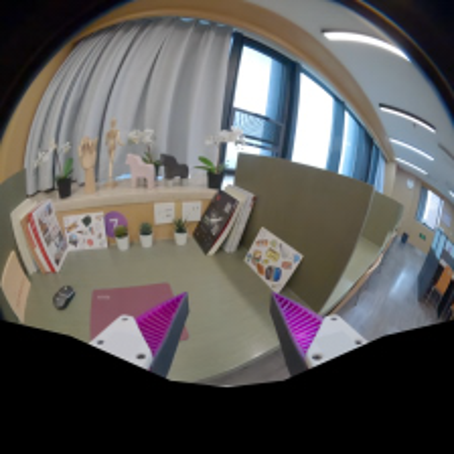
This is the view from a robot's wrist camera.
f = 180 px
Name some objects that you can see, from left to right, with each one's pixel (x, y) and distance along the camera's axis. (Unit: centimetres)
- book: [84, 232], 55.3 cm
- wooden mannequin figure: [88, 157], 50.8 cm
- maroon mouse pad: [106, 305], 37.2 cm
- purple round sign: [112, 219], 61.5 cm
- wooden mannequin figure: [112, 138], 61.4 cm
- small potted succulent: [122, 238], 61.0 cm
- pink horse figurine: [138, 169], 66.7 cm
- small potted succulent: [144, 230], 65.9 cm
- white potted orchid: [146, 138], 68.4 cm
- black horse figurine: [171, 167], 72.7 cm
- small potted succulent: [179, 225], 72.2 cm
- white potted orchid: [215, 173], 78.4 cm
- book: [221, 211], 70.3 cm
- book: [244, 197], 65.4 cm
- book: [268, 256], 59.8 cm

